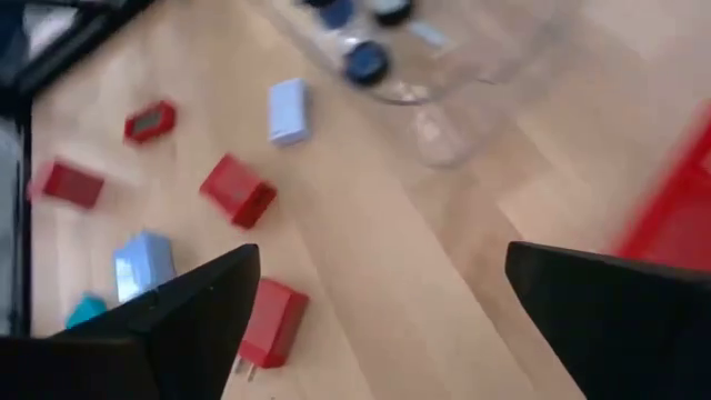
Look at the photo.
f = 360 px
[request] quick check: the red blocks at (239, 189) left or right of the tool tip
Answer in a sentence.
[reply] To center on the red blocks at (239, 189), the arm must translate left.
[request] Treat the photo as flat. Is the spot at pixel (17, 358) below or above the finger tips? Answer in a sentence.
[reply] The spot at pixel (17, 358) appears below the finger tips in the photo.
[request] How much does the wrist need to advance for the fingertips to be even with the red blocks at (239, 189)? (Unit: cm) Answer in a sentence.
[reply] The forward distance from the fingertips along the gripper's pointing direction to the red blocks at (239, 189) is 19.6 cm.
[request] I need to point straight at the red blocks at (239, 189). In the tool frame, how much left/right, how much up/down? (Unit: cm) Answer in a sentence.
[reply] The sideways and vertical offset from the gripper's axis to the red blocks at (239, 189) is 10.9 cm to the left and 4.6 cm down.
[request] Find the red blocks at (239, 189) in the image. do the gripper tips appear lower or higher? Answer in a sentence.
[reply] The gripper tips are lower in the image.
